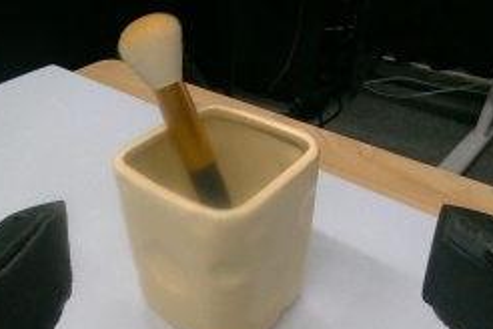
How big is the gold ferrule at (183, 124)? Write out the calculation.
Actual span ≈ 4.6 cm
Edge pixels: (168, 85), (202, 169)
Apparent span = √((202 − 168)² + (169 − 85)²) = 91 px
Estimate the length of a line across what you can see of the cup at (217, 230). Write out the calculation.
Actual span ≈ 9.9 cm
Edge pixels: (124, 220), (307, 240)
Apparent span = √((307 − 124)² + (240 − 220)²) = 184 px
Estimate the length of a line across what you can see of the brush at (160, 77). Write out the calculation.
Actual span ≈ 8.2 cm
Edge pixels: (143, 16), (188, 176)
Apparent span = √((188 − 143)² + (176 − 16)²) = 166 px
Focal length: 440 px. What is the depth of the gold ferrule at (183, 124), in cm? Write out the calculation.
Depth = focal length × actual span ÷ apparent span = 440 × 4.6 ÷ 91 = 22.2 cm
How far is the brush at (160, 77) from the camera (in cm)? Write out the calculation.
Depth = focal length × actual span ÷ apparent span = 440 × 8.2 ÷ 166 = 21.7 cm
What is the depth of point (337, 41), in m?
1.686
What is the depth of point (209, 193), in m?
0.235
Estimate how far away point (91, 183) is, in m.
0.389
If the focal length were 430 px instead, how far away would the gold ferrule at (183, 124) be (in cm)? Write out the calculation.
Depth = focal length × actual span ÷ apparent span = 430 × 4.6 ÷ 91 = 21.7 cm
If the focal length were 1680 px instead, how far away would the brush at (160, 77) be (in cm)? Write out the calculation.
Depth = focal length × actual span ÷ apparent span = 1680 × 8.2 ÷ 166 = 83.0 cm
